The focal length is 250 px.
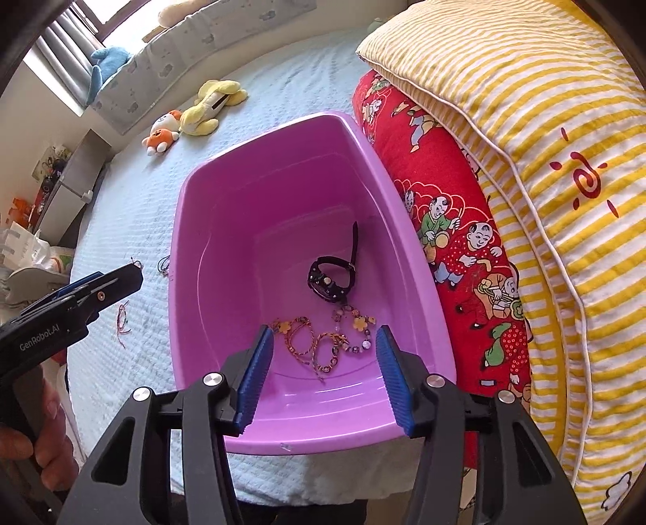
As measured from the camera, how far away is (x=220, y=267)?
337 mm

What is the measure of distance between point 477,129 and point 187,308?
0.310 metres

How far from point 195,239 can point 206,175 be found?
97mm

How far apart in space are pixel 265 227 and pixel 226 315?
0.192 meters

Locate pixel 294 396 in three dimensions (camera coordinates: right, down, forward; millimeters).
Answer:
(-48, 187, 352)

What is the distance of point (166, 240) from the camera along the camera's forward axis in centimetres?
53.1

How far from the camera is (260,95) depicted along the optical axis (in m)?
0.645

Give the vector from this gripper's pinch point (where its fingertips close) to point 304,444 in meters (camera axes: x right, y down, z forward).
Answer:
(-0.017, 0.094, 0.032)

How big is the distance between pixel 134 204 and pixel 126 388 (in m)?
0.588

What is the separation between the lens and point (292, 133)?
0.944ft

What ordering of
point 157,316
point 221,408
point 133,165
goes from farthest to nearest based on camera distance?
point 133,165, point 157,316, point 221,408

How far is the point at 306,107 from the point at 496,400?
70.6 cm

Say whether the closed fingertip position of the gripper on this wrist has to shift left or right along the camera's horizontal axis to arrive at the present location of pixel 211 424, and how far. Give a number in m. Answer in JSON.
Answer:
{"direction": "left", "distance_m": 0.034}

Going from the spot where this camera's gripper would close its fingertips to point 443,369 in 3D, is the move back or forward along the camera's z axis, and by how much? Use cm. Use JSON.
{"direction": "forward", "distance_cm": 2.7}

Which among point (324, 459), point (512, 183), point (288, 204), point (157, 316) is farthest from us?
point (157, 316)

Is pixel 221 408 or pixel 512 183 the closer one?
pixel 221 408

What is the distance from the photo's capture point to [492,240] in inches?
6.00

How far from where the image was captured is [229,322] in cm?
32.0

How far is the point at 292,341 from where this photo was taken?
37.9 centimetres

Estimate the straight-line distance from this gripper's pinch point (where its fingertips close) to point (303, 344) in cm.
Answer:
25.7

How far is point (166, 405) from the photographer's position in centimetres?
6.6

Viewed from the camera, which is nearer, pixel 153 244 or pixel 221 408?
pixel 221 408

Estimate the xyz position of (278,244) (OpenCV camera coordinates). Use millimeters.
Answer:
(-83, -57, 439)

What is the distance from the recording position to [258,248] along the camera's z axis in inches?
17.57

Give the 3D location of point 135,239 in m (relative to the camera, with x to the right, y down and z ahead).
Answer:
(-0.564, -0.109, 0.575)

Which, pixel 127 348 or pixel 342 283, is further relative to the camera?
pixel 127 348

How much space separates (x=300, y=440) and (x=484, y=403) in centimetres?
14.9
